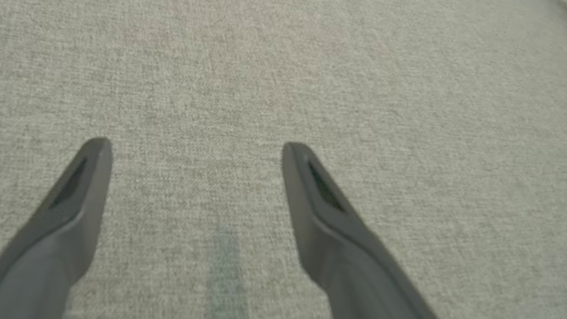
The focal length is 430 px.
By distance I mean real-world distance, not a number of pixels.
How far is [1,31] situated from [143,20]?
5.4 centimetres

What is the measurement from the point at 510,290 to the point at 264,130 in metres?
0.105

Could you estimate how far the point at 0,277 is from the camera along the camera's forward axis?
6.0 centimetres

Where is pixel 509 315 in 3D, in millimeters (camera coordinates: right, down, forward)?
(76, 54, 169)

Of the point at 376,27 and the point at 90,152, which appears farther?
the point at 376,27

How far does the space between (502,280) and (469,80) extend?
0.373 ft

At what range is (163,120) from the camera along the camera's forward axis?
13.8 centimetres

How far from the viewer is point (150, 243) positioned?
116mm

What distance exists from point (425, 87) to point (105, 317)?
0.596 feet

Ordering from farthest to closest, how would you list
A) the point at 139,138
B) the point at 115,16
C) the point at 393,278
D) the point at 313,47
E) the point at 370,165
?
the point at 313,47, the point at 370,165, the point at 115,16, the point at 139,138, the point at 393,278

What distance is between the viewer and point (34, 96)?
119 mm

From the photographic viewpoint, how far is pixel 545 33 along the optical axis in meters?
0.359

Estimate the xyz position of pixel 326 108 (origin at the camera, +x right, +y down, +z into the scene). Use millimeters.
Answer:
(17, -21, 180)

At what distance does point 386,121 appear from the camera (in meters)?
0.194

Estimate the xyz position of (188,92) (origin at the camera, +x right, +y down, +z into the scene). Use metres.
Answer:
(-0.034, -0.025, 0.150)

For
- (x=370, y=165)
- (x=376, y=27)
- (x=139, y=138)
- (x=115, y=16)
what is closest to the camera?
(x=139, y=138)

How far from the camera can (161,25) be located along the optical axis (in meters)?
0.162

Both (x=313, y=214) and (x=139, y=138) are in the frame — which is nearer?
(x=313, y=214)

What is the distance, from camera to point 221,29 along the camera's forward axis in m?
0.177

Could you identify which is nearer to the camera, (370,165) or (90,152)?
(90,152)

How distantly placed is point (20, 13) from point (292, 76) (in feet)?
0.361

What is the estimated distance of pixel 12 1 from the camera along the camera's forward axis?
13.3 centimetres

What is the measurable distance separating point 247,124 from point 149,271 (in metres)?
0.065
